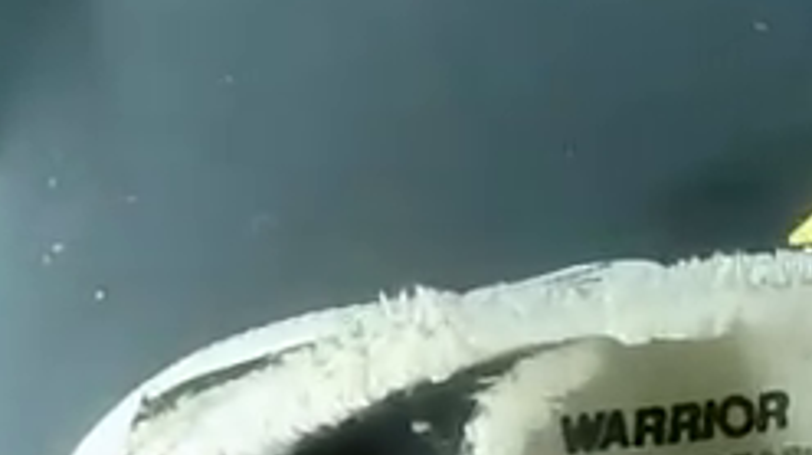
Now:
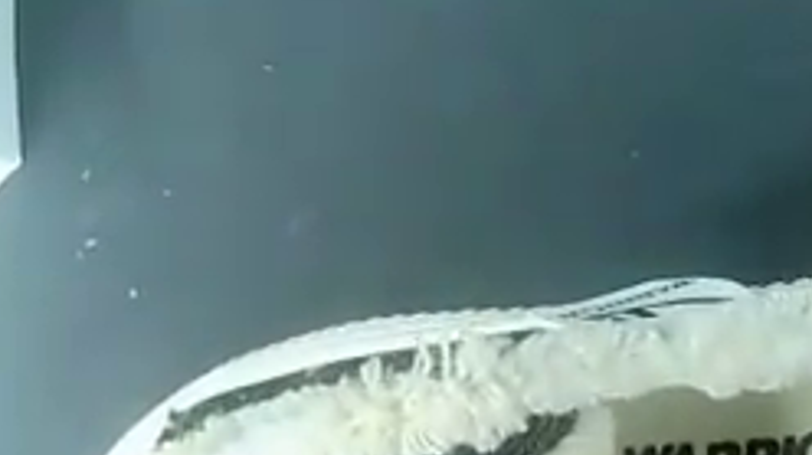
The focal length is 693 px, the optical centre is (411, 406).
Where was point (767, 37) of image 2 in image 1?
[691, 42]
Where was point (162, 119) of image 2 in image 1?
[123, 128]
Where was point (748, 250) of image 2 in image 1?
[673, 237]
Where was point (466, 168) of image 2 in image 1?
[411, 169]
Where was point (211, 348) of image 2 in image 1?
[176, 343]
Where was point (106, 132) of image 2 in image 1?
[69, 141]
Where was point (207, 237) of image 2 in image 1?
[168, 239]
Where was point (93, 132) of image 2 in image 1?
[56, 141]
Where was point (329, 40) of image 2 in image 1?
[283, 52]
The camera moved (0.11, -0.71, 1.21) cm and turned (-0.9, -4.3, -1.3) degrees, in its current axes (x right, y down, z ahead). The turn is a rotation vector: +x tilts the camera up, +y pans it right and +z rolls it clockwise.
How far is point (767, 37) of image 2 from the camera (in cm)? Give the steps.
Match in image 1: (691, 42)
Lens distortion: too large to triangulate
Depth ≈ 13.2 cm
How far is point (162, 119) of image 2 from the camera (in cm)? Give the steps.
Match in image 1: (123, 128)
Lens distortion: too large to triangulate
Depth ≈ 21.4 cm
